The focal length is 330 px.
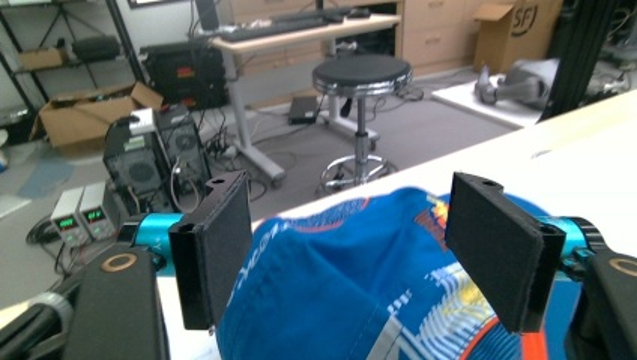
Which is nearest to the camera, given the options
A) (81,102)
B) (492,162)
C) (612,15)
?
(492,162)

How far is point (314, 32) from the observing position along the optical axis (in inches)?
49.17

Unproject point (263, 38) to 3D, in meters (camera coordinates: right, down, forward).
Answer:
(-0.208, -0.537, 1.230)

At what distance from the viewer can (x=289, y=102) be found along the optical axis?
8.105 feet

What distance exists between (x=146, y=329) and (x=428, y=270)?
0.479 ft

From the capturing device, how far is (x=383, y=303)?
0.153m

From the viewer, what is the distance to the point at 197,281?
0.231 feet

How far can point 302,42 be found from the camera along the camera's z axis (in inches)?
47.90

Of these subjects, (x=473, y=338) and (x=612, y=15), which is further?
(x=612, y=15)

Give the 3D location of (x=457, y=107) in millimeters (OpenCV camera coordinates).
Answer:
(911, -478, 2136)

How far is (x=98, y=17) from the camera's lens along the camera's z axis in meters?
2.327

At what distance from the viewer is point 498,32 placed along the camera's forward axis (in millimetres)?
2483

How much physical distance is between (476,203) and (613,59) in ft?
11.864

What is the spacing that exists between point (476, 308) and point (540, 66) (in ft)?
7.234

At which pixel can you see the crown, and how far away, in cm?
[353,285], 11.6 cm

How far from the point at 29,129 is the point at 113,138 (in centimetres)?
152.8

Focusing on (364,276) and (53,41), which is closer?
(364,276)

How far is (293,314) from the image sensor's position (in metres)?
0.115
